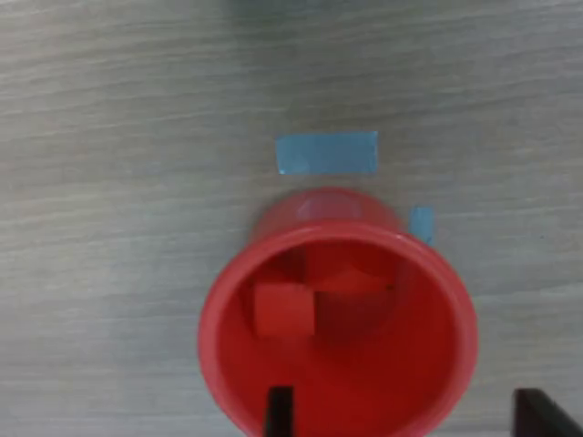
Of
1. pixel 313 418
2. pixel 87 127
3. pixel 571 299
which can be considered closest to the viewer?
pixel 313 418

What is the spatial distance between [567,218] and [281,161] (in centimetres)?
12.9

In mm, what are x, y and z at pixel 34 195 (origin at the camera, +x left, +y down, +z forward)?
(115, -11, 253)

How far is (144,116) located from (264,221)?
69mm

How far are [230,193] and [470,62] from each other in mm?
115

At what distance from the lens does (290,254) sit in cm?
25.0

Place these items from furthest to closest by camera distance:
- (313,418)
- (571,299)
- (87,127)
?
(571,299) > (87,127) > (313,418)

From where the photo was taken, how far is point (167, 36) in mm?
229

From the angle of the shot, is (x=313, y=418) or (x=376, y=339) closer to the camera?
(x=313, y=418)

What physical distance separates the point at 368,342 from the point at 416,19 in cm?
14.1

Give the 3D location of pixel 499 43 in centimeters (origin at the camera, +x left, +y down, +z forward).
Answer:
(-8.4, -7.1, 22.6)

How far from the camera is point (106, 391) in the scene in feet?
0.94

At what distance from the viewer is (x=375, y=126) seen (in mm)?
239

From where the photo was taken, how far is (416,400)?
0.21m

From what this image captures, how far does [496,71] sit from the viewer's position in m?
0.23

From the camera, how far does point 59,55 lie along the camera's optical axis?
0.762 ft

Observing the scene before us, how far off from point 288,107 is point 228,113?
0.03 meters

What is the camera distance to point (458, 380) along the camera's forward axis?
19.3 cm

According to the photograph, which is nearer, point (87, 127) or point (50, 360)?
point (87, 127)

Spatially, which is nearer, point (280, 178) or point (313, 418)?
point (313, 418)

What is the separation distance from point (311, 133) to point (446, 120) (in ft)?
0.19

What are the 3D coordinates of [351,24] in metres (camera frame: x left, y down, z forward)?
(-0.024, -0.079, 0.225)

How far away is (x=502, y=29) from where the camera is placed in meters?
0.23
